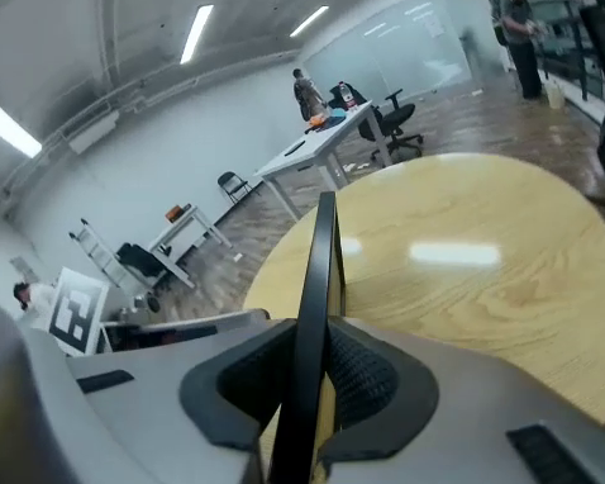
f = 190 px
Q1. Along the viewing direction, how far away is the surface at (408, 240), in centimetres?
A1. 26.9 centimetres

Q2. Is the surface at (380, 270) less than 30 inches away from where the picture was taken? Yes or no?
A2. yes

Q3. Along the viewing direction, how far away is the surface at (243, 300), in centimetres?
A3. 168.1 centimetres

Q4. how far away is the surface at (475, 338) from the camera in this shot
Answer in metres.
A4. 0.137 metres

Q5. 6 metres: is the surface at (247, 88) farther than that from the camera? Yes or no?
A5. no

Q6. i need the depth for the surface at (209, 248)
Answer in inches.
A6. 127.1 inches

